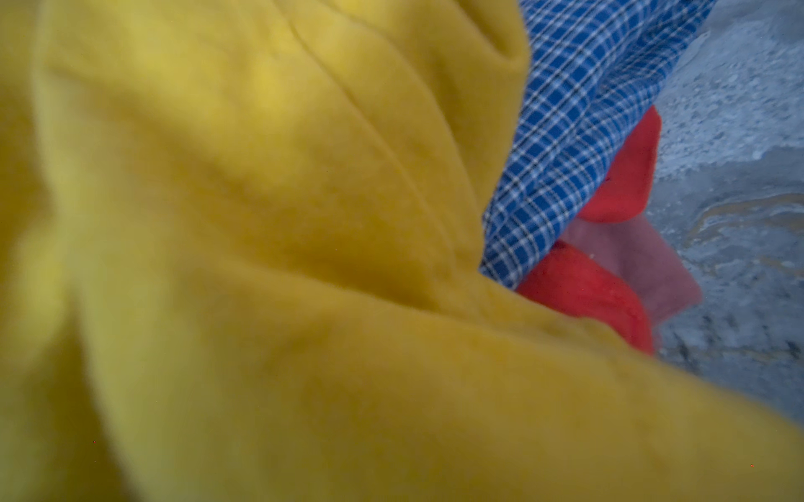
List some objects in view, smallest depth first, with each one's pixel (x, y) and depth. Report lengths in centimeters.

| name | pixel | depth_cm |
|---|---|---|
| blue plaid cloth | [597, 67] | 8.4 |
| red fabric slipper | [624, 195] | 9.9 |
| pink cloth | [632, 250] | 11.3 |

